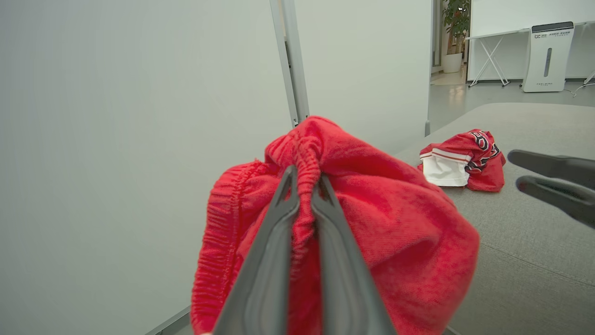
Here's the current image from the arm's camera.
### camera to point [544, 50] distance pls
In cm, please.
236.9 cm

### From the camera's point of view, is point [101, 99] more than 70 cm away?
No

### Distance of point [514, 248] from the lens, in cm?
35.6 cm

